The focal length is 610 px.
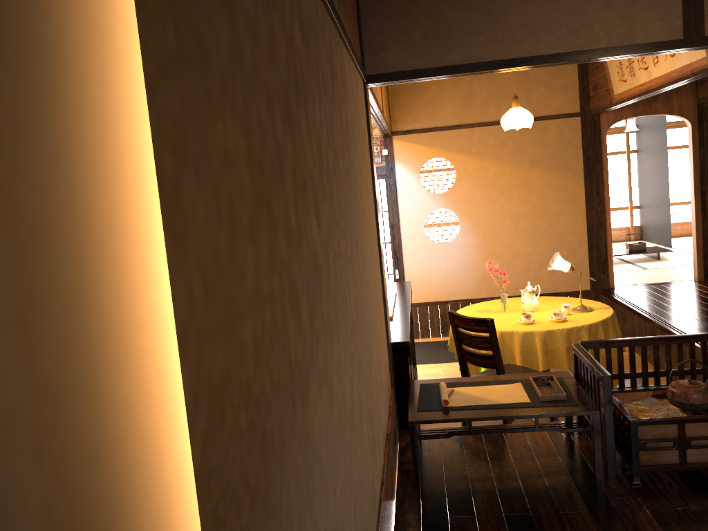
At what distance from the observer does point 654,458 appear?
277cm

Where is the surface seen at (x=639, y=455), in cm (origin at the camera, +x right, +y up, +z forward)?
(129, -94, 278)

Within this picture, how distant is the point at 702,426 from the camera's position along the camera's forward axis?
2734mm

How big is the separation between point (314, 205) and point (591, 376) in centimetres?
224

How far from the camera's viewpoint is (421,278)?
733 centimetres

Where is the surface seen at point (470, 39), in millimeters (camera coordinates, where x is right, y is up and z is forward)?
(621, 1112, 3265)

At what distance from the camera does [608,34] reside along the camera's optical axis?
320cm

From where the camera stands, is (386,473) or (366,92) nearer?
(386,473)

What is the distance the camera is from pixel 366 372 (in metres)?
2.15

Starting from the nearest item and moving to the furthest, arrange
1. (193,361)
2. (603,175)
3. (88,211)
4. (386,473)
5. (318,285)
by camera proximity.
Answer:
(88,211)
(193,361)
(318,285)
(386,473)
(603,175)

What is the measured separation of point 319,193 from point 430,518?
1823 mm

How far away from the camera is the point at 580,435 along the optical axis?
3.32 m

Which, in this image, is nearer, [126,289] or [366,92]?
[126,289]

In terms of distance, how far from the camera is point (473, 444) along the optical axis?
3.35 meters

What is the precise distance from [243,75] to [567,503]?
2.51m

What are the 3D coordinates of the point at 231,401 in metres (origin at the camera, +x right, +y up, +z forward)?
(-0.14, -0.17, 0.68)

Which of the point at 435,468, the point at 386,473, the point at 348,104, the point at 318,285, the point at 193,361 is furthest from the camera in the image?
the point at 435,468

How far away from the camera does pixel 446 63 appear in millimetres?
3290

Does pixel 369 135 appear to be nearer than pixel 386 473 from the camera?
No

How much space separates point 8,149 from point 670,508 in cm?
288

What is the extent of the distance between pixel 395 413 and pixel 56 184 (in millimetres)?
3144

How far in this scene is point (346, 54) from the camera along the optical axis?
2.41m

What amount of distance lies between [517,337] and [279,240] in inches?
156
